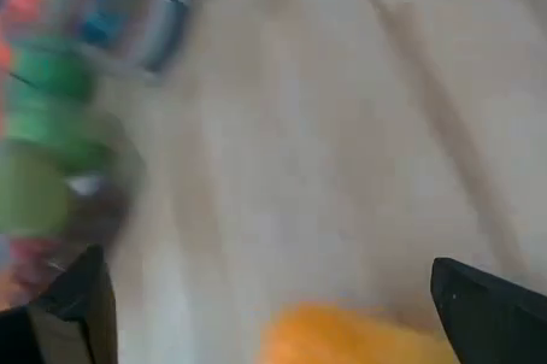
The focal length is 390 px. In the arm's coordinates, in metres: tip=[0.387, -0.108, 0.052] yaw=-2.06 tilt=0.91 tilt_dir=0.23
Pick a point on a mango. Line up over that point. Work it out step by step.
Mango: at (358, 363)
Where the gripper would land: (407, 285)
Offset right in the image ≈ -0.014 m
Offset up in the image ≈ -0.028 m
Image right, in the arm's axes = (cos(yaw), sin(yaw)) = (cos(-2.06), sin(-2.06)) = (-0.470, -0.883)
Image up, in the arm's axes = (-sin(yaw), cos(yaw)) = (0.883, -0.470)
Move = offset right * image right + offset up * image up = -0.014 * (-0.470, -0.883) + (-0.028) * (0.883, -0.470) = (-0.018, 0.026) m
Target = tip + move = (0.387, -0.108) + (-0.018, 0.026) = (0.369, -0.082) m
Length of the move = sqrt((-0.018)^2 + 0.026^2) = 0.032 m
Lined up to begin with (within 0.02 m)? 0.032 >= 0.02, so no
